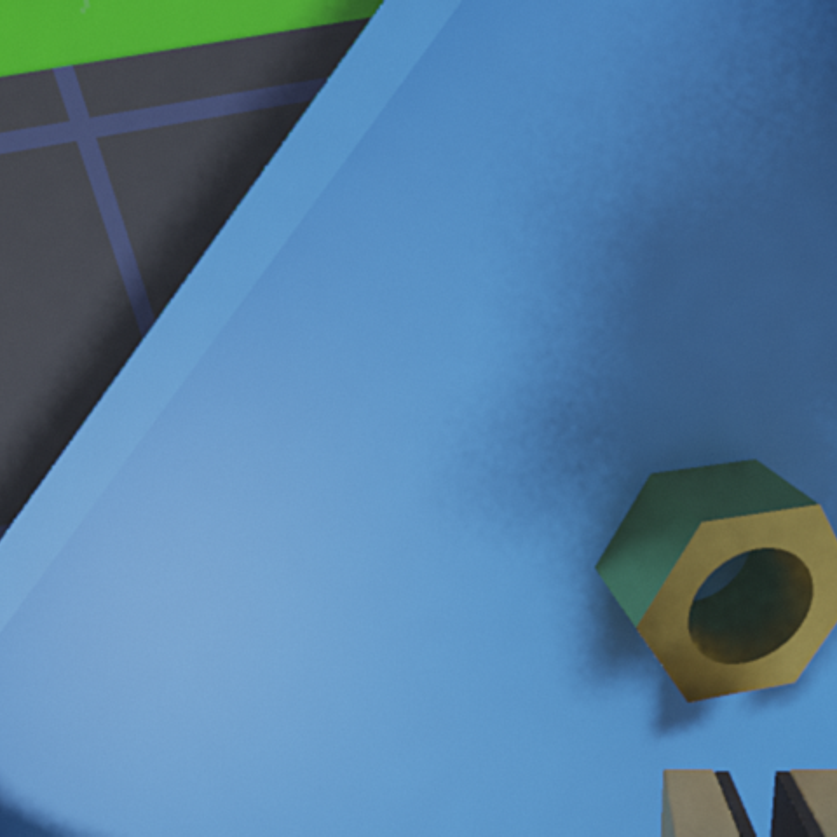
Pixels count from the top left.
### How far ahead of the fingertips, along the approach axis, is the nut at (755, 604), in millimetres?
11 mm.

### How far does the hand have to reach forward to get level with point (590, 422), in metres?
0.009 m.

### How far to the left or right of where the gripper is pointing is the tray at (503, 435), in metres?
Left by 0.041 m.

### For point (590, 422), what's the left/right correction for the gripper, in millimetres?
Left by 27 mm.

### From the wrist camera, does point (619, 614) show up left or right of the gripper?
Left.

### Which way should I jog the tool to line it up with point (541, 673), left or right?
Left.

